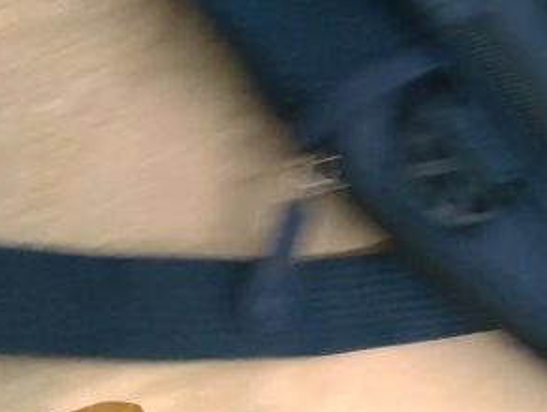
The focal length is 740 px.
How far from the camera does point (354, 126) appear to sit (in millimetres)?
163

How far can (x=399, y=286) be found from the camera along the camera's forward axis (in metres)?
0.188

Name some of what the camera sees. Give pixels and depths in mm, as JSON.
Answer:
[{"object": "loose navy strap", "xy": [87, 296], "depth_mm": 172}]

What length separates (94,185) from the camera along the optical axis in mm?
180

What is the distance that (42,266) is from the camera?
0.562 feet

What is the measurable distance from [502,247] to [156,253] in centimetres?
8.1

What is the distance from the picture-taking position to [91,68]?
18.6 centimetres

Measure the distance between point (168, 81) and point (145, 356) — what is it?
6.8 cm

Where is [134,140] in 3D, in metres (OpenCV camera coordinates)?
(-0.034, -0.016, 0.184)

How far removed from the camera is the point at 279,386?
0.586 ft

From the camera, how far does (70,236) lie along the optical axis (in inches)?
6.90

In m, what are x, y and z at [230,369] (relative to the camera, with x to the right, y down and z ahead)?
(-0.010, 0.038, 0.177)

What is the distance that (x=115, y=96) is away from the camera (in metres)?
0.186

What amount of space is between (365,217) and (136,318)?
0.063 metres

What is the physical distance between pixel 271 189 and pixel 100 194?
0.042 meters
